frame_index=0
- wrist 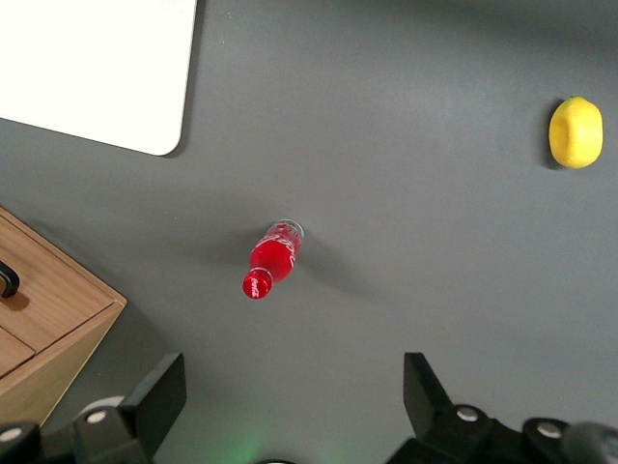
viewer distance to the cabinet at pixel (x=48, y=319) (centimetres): 49.2
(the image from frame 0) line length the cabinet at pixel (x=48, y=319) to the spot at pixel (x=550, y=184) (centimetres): 70.3
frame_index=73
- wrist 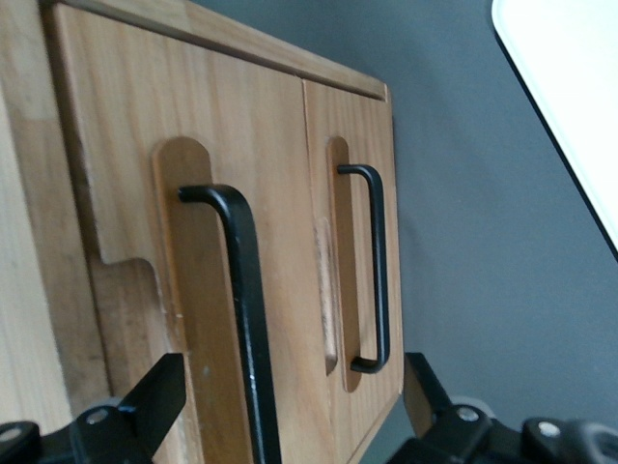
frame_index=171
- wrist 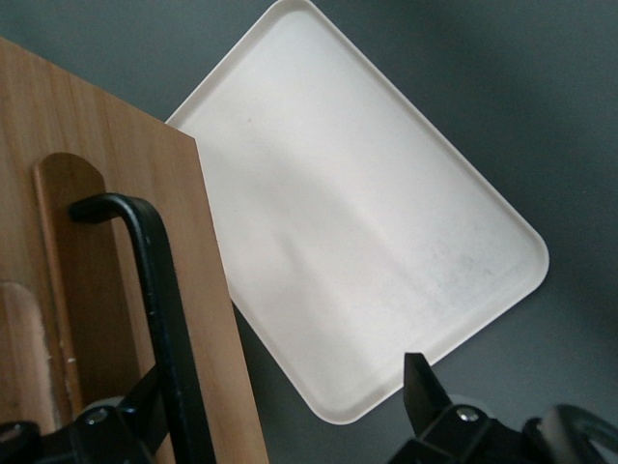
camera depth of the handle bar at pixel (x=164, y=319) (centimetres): 11.8
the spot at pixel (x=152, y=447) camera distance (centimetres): 11.1
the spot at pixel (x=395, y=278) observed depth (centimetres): 36.1
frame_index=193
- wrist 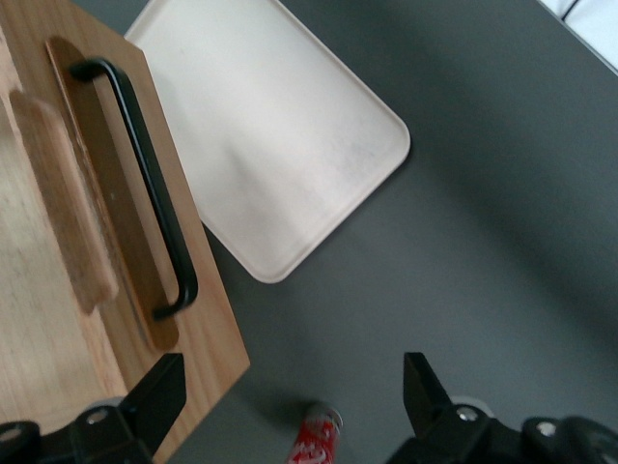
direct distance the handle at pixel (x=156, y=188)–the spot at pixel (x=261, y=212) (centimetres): 27.1
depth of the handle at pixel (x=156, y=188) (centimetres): 22.0
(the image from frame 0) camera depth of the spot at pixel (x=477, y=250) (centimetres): 53.9
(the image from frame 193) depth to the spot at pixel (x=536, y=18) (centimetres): 40.1
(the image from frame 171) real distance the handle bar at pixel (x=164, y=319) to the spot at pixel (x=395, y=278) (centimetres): 27.5
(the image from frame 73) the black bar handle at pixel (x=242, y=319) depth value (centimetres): 15.4
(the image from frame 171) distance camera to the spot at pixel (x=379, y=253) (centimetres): 36.6
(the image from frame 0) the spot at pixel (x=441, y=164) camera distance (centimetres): 51.1
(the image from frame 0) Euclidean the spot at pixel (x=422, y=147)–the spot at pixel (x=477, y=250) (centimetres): 17.1
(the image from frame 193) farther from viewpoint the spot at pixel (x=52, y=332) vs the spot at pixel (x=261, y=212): spot at pixel (x=261, y=212)
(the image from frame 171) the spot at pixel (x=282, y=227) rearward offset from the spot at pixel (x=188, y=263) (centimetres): 18.8
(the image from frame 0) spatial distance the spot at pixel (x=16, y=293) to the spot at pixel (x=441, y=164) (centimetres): 59.8
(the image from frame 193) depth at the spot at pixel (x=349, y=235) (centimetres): 47.0
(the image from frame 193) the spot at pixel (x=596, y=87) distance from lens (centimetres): 39.7
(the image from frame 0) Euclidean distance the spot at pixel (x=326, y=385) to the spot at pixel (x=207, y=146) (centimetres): 42.8
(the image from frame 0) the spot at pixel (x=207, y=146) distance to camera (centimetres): 53.3
